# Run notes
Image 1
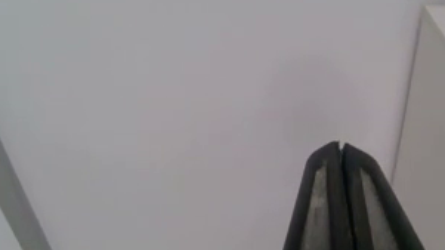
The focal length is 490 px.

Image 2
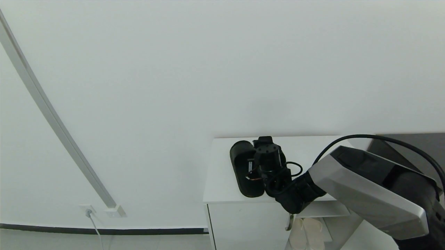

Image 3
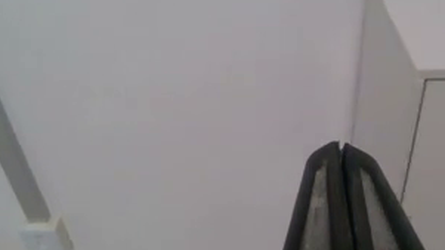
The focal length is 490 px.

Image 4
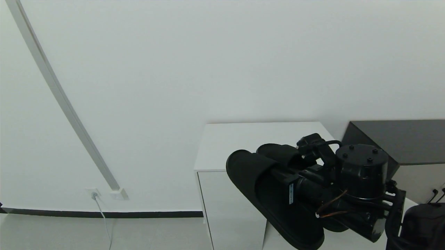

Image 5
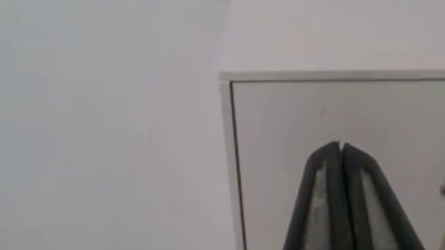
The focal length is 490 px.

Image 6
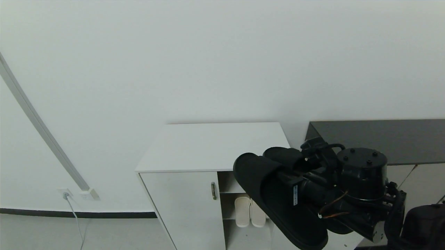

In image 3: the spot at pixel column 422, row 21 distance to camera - 22 in.
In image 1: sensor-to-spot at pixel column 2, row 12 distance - 27 in.
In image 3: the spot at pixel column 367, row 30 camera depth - 28 in.
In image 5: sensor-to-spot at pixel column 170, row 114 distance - 35 in.
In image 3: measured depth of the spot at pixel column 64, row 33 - 32 in.
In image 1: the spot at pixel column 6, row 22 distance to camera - 27 in.
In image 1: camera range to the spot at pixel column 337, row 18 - 25 in.
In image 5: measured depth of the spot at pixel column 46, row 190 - 40 in.
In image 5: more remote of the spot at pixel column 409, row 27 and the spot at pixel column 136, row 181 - The spot at pixel column 136, row 181.
